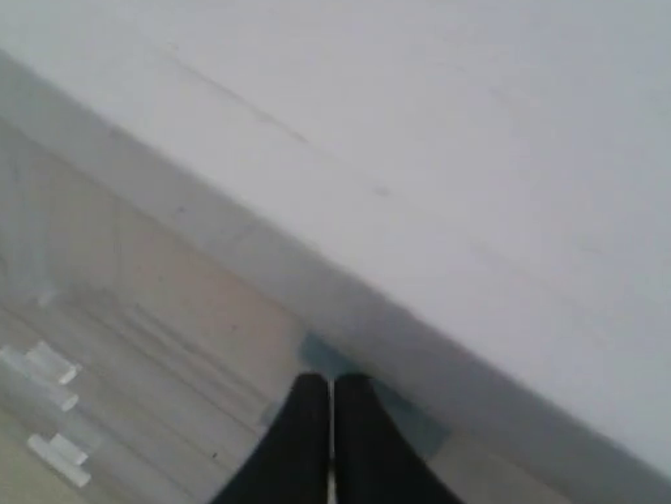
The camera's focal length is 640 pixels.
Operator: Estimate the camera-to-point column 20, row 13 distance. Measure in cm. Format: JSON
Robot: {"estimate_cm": 10.8}
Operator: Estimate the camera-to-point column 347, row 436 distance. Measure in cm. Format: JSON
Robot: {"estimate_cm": 9.3}
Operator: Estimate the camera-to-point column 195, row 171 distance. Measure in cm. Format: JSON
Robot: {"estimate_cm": 9.5}
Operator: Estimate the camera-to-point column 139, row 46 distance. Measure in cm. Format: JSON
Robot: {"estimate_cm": 10.9}
